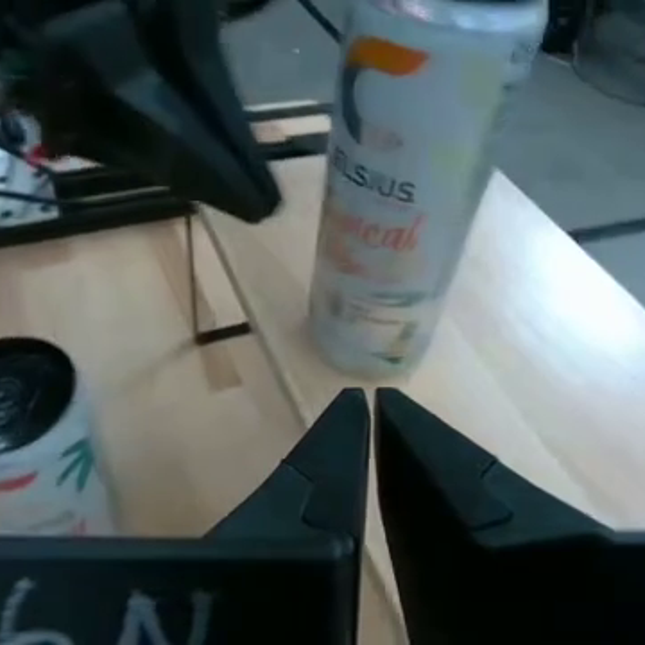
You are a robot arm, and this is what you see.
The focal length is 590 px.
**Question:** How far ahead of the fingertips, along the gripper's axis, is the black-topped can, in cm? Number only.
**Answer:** 9.2

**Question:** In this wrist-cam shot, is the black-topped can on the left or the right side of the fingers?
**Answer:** left

